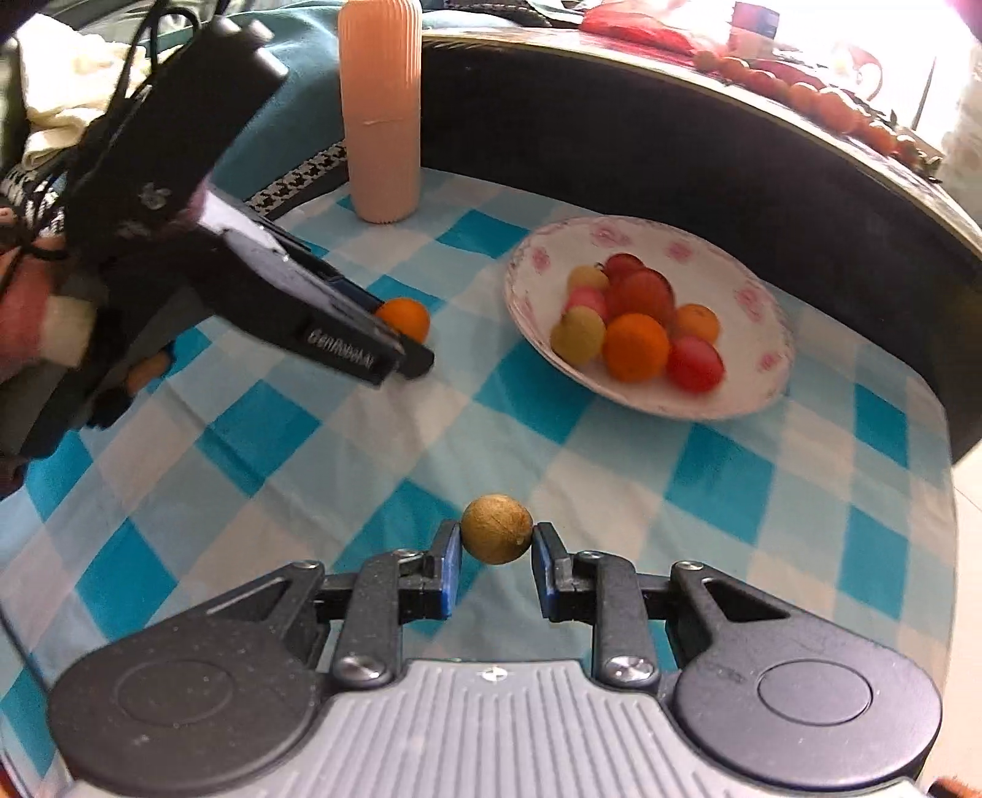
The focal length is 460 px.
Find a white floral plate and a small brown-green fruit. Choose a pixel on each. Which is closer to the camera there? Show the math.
White floral plate: pixel (762, 342), depth ≈ 24.0 cm
Small brown-green fruit: pixel (496, 528), depth ≈ 13.1 cm
Depths: 13.1 < 24.0
Closer: small brown-green fruit
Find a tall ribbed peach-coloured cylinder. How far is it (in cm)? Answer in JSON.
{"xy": [381, 112], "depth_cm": 24.8}
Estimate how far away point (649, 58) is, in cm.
29.0
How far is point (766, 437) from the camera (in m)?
0.224
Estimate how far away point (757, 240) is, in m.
0.276
